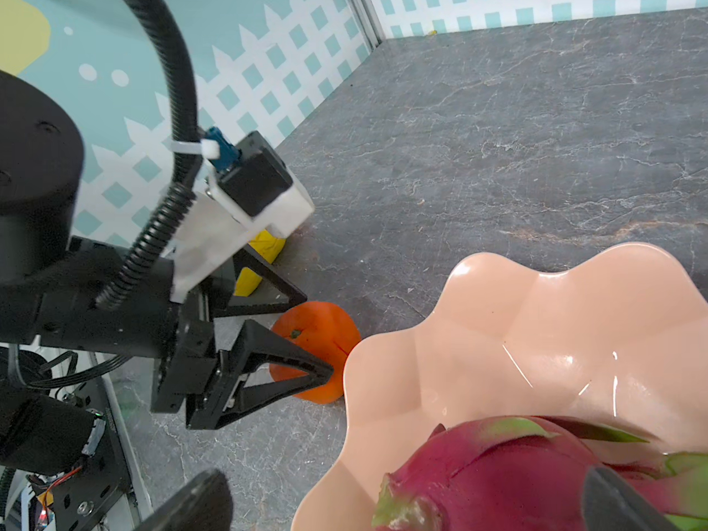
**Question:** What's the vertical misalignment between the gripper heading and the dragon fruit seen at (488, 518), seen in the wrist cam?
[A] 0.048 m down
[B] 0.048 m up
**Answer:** A

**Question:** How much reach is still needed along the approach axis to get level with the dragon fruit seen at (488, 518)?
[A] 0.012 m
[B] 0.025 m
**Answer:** B

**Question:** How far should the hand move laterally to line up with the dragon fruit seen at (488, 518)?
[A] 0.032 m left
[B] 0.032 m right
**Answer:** B

